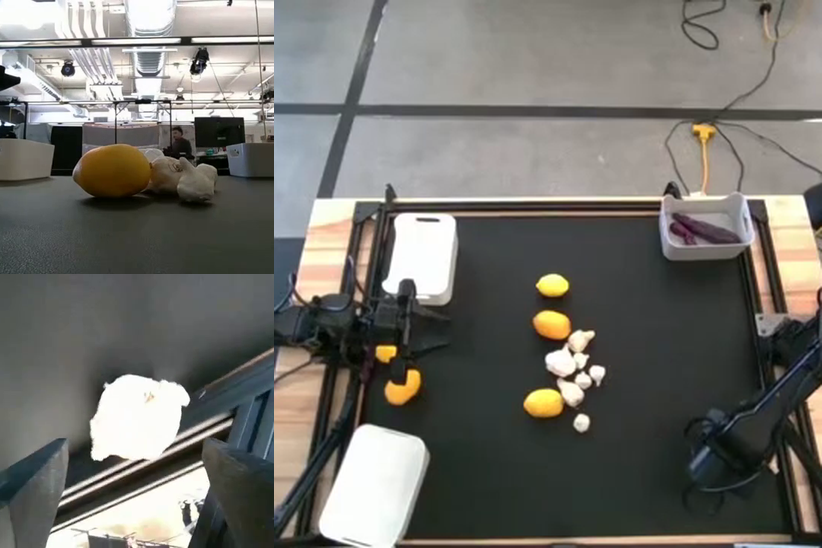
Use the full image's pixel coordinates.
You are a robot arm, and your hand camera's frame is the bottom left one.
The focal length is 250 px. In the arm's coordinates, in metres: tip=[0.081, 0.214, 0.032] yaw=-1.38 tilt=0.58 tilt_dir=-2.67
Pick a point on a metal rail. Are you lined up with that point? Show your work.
Metal rail: at (271, 388)
Where the gripper would land: (127, 396)
Error right in the picture ≈ 0.084 m
Error up in the picture ≈ -0.006 m, ignoring height (the point only appears above the landing spot because of the viewpoint)
Picture right, in the arm's axes = (cos(yaw), sin(yaw)) = (cos(-1.38), sin(-1.38)) = (0.190, -0.982)
Picture up, in the arm's axes = (-sin(yaw), cos(yaw)) = (0.982, 0.190)
Move = error right · picture right + error up · picture up = 0.084 · (0.190, -0.982) + (-0.006) · (0.982, 0.190) = (0.010, -0.084) m
New position = tip + move = (0.081, 0.214) + (0.010, -0.084) = (0.091, 0.130) m
Distance to move = √(0.010² + (-0.084)²) = 0.085 m
Lined up (within 0.02 m)? 0.085 ≥ 0.02, so no
